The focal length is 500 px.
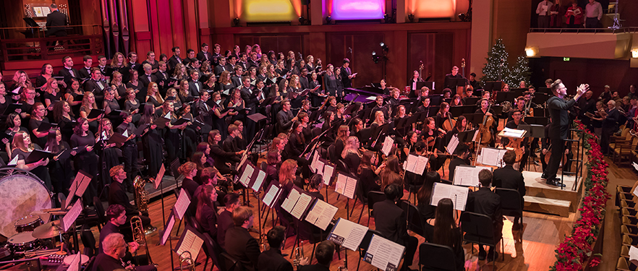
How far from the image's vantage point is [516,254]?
20.6ft

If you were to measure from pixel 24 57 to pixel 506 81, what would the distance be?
44.5 ft

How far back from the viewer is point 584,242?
568 cm

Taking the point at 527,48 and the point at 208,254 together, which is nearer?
the point at 208,254

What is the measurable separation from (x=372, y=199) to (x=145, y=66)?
5.90 m

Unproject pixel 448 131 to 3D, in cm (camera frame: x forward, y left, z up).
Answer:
(873, -227, 6)

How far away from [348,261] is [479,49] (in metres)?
12.2

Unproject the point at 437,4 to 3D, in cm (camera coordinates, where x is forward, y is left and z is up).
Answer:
(1698, -407, 448)

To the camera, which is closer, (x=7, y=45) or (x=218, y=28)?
(x=7, y=45)

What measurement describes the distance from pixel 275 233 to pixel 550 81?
1166cm

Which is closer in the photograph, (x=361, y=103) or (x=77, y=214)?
(x=77, y=214)

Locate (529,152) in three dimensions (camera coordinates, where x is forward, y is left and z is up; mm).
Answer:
(9266, -3932, -310)

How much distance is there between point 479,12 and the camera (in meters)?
16.0

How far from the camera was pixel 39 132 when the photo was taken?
689 centimetres

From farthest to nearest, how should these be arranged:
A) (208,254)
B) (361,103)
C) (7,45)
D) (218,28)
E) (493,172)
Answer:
(218,28), (7,45), (361,103), (493,172), (208,254)

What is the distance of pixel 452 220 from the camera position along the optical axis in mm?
4824

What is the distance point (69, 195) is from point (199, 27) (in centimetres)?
1292

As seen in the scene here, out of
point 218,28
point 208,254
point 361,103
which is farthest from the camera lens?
point 218,28

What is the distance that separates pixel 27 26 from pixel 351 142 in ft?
38.2

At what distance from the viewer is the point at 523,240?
6.63 metres

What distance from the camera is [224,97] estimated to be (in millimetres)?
10055

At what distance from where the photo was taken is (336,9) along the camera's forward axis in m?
17.9

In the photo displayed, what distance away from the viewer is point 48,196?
621 centimetres
